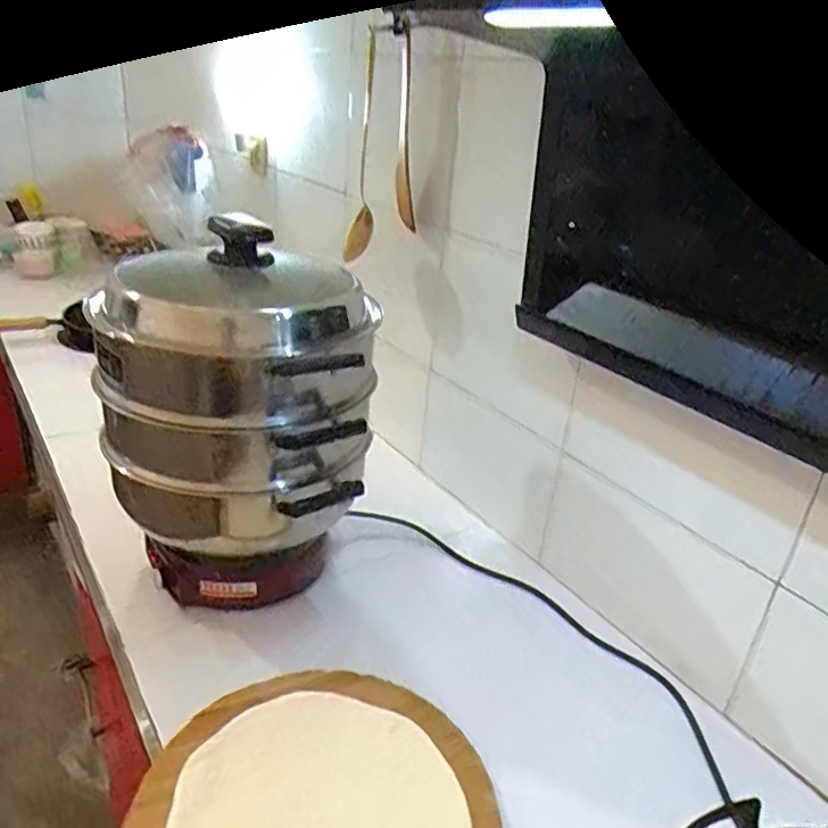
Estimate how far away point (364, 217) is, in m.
1.059
